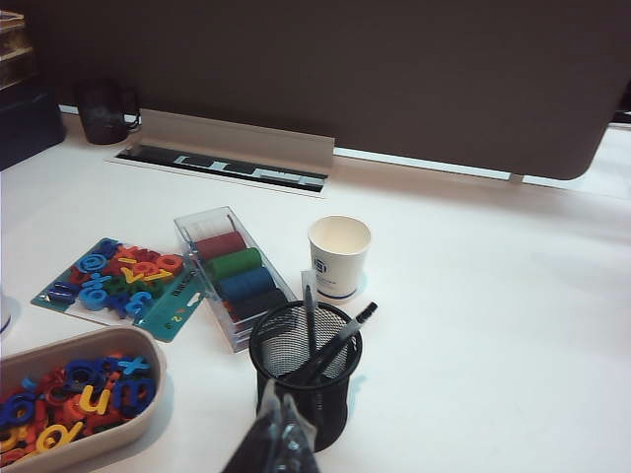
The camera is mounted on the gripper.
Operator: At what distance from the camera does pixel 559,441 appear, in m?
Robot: about 0.405 metres
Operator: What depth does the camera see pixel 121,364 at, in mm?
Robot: about 408 millimetres
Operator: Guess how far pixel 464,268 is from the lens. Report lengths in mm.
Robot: about 595 millimetres
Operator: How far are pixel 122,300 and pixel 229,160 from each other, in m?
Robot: about 0.372 metres
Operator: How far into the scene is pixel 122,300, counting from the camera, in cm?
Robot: about 50.3 centimetres
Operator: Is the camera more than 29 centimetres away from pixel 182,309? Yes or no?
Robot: yes
